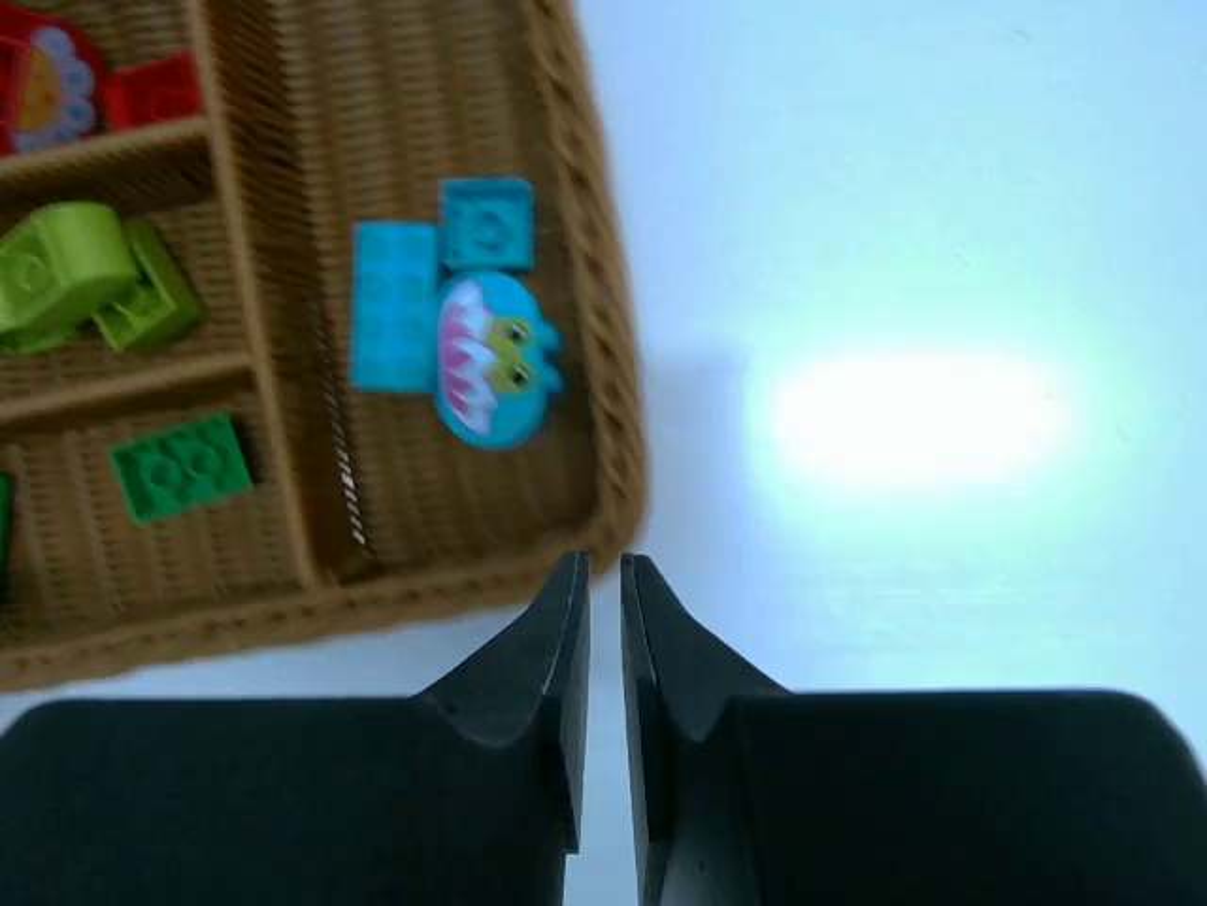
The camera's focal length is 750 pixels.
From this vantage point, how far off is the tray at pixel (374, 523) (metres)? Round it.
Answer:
0.31
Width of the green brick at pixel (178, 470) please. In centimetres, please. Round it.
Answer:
3
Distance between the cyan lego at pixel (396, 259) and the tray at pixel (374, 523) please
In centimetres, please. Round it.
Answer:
11
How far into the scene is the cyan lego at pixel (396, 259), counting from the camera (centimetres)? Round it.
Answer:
28
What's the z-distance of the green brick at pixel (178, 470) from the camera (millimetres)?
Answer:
300
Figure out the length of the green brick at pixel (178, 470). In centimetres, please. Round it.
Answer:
5
